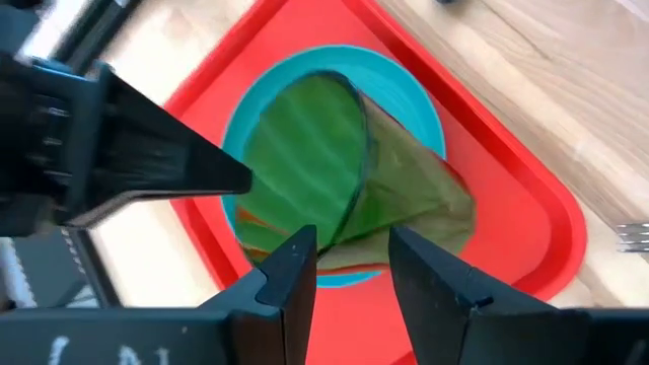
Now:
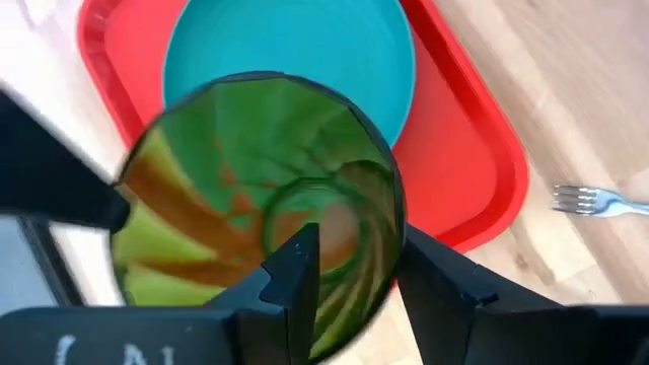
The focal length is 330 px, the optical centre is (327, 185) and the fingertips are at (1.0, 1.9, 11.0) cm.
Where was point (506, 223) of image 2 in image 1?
[572, 271]
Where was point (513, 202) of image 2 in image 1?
[574, 248]
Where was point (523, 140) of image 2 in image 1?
[571, 183]
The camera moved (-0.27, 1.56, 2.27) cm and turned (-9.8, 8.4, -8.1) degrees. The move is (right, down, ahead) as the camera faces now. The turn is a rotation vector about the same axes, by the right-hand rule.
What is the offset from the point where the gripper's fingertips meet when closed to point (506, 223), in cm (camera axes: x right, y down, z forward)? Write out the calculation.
Same point in image 1: (572, 271)
Lens distortion: small, but the point shifts too little to triangulate reliably
Depth by eye ≈ 28.6 cm
Right of the camera ≈ 15.7 cm
Down from the camera ≈ 3.3 cm
Offset = (right, down, depth) - fingertips = (15.7, 3.3, 28.6) - (1.0, 1.9, 11.0) = (14.7, 1.4, 17.6) cm
Would closing now pinch that exact spot? no
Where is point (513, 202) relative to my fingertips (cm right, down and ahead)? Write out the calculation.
Same point in image 1: (574, 248)
Lens distortion: small, but the point shifts too little to triangulate reliably
Depth by eye ≈ 28.4 cm
Right of the camera ≈ 16.2 cm
Down from the camera ≈ 1.4 cm
Offset = (right, down, depth) - fingertips = (16.2, 1.4, 28.4) - (1.0, 1.9, 11.0) = (15.2, -0.5, 17.4) cm
Would closing now pinch that exact spot? no
